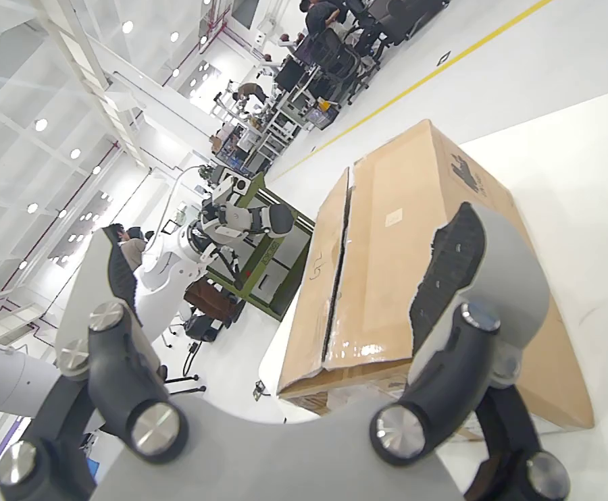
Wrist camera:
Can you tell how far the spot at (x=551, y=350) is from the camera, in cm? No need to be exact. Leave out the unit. 27
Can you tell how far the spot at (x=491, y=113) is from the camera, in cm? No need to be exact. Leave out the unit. 159
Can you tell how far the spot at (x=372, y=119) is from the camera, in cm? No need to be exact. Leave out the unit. 305
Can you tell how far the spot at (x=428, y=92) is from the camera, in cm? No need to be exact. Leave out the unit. 232
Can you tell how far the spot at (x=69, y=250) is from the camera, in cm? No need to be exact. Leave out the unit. 563
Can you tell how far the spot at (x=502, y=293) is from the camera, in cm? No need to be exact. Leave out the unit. 8
